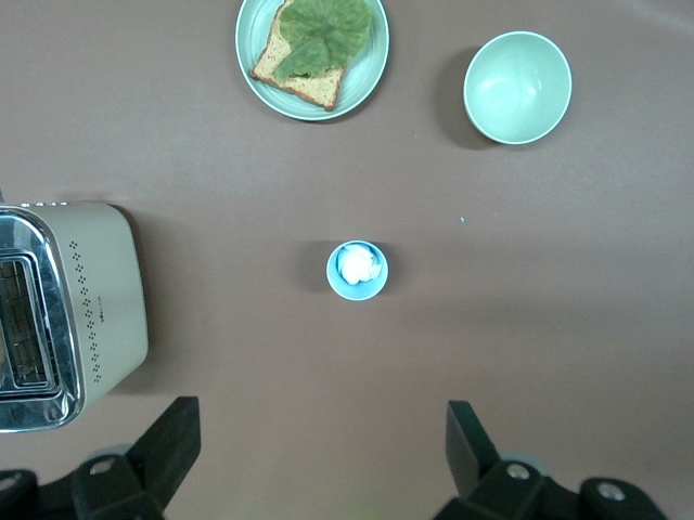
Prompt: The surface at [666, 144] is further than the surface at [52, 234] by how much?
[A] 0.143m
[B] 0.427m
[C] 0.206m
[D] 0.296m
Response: A

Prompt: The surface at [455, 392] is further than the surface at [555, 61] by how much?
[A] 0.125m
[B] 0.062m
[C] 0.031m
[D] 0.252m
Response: A

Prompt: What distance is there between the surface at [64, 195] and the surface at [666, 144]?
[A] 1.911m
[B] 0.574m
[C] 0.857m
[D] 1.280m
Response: C

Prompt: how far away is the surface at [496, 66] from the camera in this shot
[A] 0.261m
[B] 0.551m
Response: B

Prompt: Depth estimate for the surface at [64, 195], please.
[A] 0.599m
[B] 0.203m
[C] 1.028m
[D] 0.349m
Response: A

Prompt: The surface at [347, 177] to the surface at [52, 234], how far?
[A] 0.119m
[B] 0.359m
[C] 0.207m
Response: B

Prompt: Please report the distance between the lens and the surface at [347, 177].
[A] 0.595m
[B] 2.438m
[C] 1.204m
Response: A

